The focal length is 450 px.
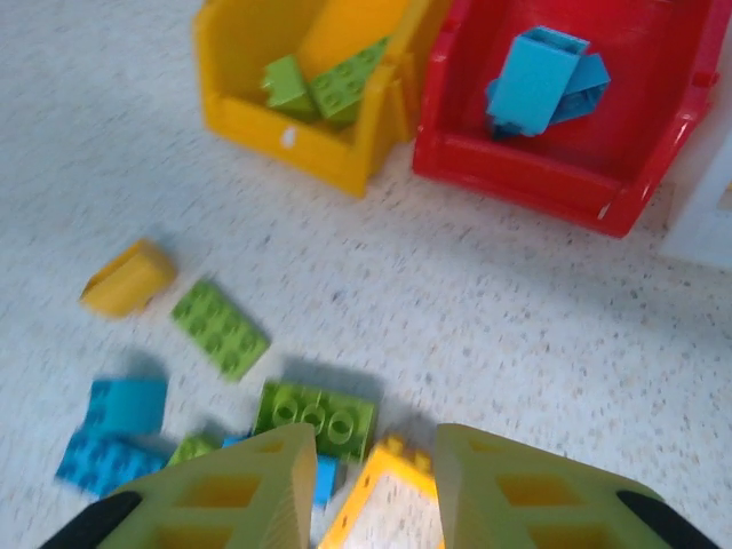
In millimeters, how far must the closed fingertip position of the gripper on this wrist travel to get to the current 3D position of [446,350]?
172

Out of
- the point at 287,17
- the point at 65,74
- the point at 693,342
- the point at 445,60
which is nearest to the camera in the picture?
the point at 445,60

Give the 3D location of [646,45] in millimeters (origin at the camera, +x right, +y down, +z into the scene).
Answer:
(172, -144, 273)

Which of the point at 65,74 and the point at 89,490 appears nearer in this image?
the point at 89,490

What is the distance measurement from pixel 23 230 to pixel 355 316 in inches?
10.42

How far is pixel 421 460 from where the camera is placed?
0.22m

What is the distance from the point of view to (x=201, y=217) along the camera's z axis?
308 millimetres

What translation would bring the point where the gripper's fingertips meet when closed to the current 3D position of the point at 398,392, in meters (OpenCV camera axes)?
(0.016, 0.031, 0.166)

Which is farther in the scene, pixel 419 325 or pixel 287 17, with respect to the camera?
pixel 287 17

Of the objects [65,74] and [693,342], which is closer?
[693,342]

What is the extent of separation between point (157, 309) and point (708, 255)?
1.045 feet

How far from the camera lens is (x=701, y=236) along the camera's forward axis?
8.29 inches

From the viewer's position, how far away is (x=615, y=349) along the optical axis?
0.24 metres

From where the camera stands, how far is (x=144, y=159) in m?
0.33

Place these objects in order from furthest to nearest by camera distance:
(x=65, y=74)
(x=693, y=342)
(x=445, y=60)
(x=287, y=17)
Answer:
(x=65, y=74)
(x=287, y=17)
(x=693, y=342)
(x=445, y=60)

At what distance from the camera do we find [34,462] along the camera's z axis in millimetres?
290

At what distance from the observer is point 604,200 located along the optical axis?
8.80 inches

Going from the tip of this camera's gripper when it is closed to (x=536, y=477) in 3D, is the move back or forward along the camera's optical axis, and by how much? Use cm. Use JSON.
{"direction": "back", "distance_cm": 2.3}

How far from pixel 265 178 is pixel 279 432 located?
0.811ft

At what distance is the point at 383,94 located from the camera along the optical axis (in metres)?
0.22

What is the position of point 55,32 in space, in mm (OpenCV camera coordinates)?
(-262, -207, 372)

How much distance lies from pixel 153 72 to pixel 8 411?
0.871 ft

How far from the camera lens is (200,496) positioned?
7.0 cm

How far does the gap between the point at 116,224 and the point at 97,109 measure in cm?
10.2

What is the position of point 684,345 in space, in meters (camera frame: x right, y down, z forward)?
(0.170, 0.036, 0.238)

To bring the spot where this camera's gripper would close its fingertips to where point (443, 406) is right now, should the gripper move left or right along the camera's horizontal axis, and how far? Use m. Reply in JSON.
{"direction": "right", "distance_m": 0.041}

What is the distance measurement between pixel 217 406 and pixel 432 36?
0.812 feet
